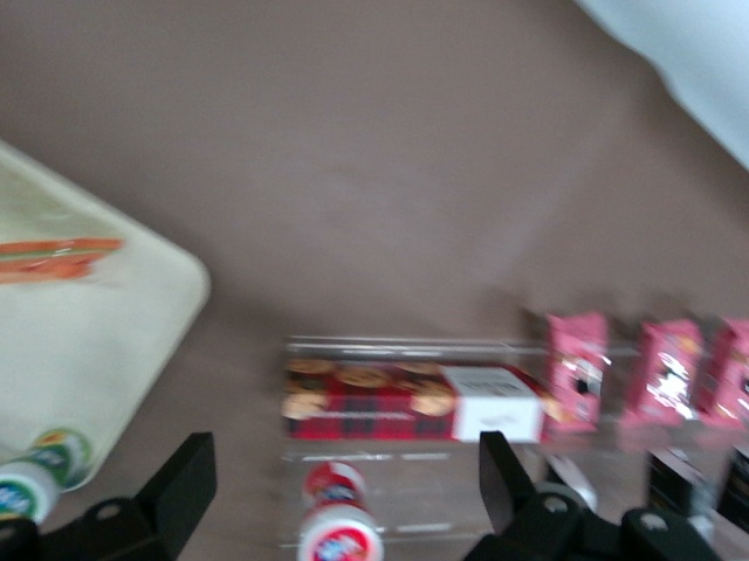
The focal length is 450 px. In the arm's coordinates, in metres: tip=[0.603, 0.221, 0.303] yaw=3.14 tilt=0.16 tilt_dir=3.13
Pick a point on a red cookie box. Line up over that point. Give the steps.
Red cookie box: pixel (397, 401)
Going straight down, the gripper lands at: (323, 294)
Gap right in the image ≈ 0.054 m
Gap up in the image ≈ -0.074 m
Image right, in the arm's axes = (cos(yaw), sin(yaw)) = (cos(3.14), sin(3.14)) = (-1.000, 0.002)
Image up, in the arm's axes = (-sin(yaw), cos(yaw)) = (-0.002, -1.000)
Move = gap right × image right + gap up × image up = 0.054 × (-1.000, 0.002) + (-0.074) × (-0.002, -1.000) = (-0.054, 0.074) m
New position = tip + move = (0.603, 0.221) + (-0.054, 0.074) = (0.549, 0.295) m
Length of the move = √((-0.054)² + 0.074²) = 0.092 m
Lined up before moving (within 0.02 m)? 0.092 ≥ 0.02, so no
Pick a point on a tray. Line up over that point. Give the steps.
Tray: pixel (118, 339)
Going straight down, the gripper lands at: (323, 294)
Gap right in the image ≈ -0.199 m
Gap up in the image ≈ -0.033 m
Image right, in the arm's axes = (cos(yaw), sin(yaw)) = (cos(3.14), sin(3.14)) = (-1.000, 0.002)
Image up, in the arm's axes = (-sin(yaw), cos(yaw)) = (-0.002, -1.000)
Move = gap right × image right + gap up × image up = -0.199 × (-1.000, 0.002) + (-0.033) × (-0.002, -1.000) = (0.199, 0.033) m
New position = tip + move = (0.603, 0.221) + (0.199, 0.033) = (0.802, 0.254) m
Length of the move = √(0.199² + 0.033²) = 0.202 m
Lined up before moving (within 0.02 m)? 0.202 ≥ 0.02, so no
